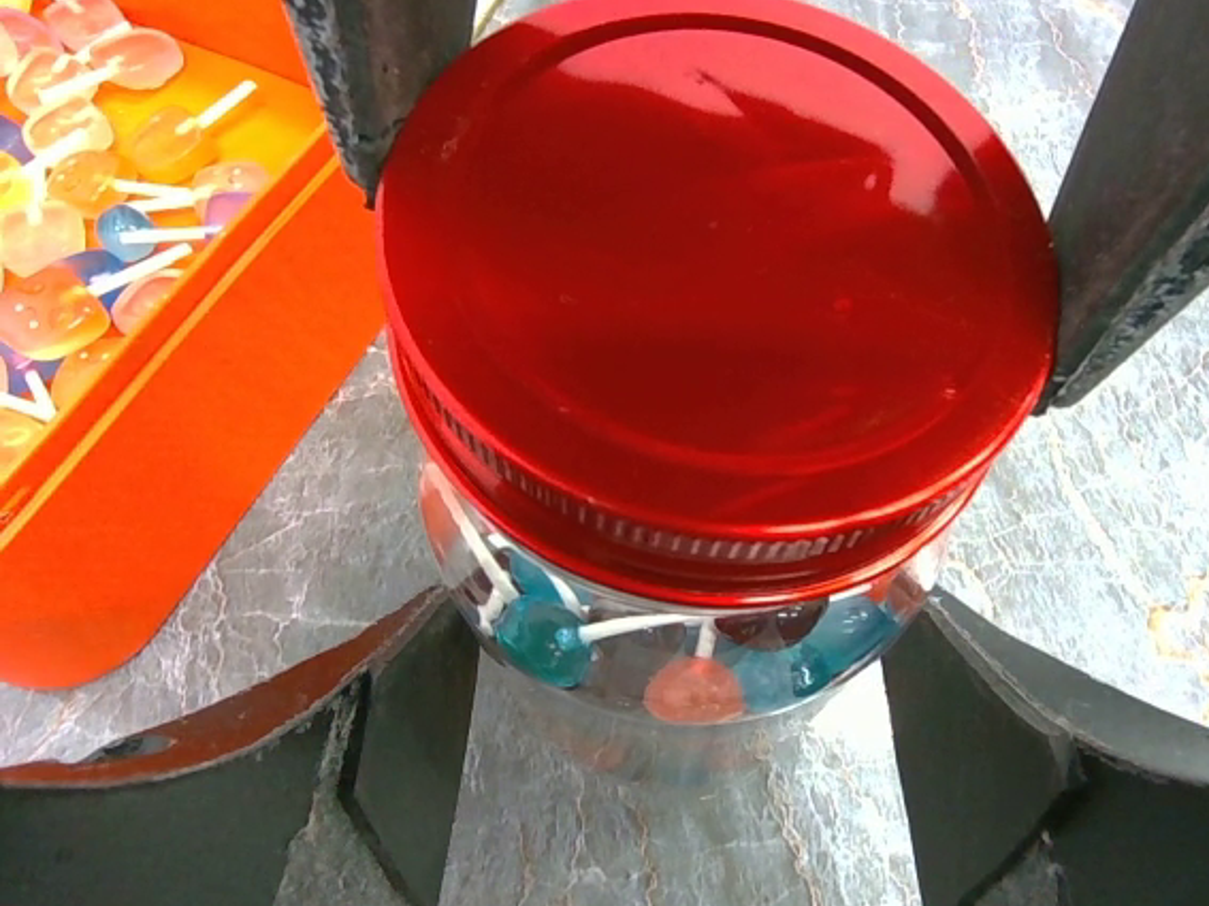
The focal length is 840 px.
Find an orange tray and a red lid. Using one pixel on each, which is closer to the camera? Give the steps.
Orange tray: pixel (143, 472), depth ≈ 16.6 cm
Red lid: pixel (721, 273), depth ≈ 7.0 cm
Compare the depths: 7.0 < 16.6
Closer to the camera: red lid
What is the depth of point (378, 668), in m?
0.097
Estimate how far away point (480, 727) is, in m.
0.184
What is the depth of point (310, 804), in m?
0.078
